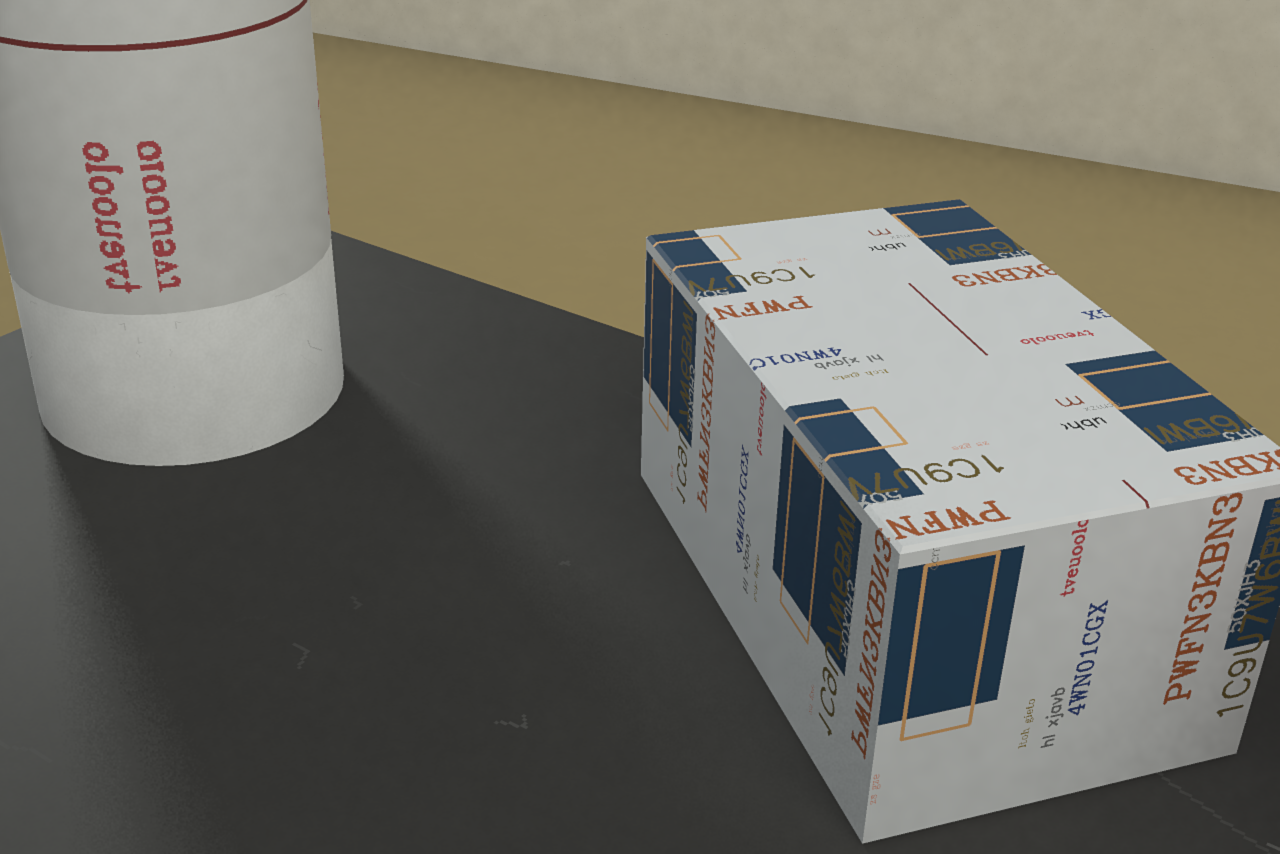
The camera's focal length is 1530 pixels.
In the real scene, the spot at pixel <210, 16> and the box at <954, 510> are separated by 0.186 meters, point to point.
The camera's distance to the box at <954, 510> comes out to 0.241 meters.
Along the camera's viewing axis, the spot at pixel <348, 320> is 0.430 meters out.
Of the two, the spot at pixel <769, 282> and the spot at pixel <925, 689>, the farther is the spot at pixel <769, 282>.
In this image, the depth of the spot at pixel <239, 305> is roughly 0.351 meters.
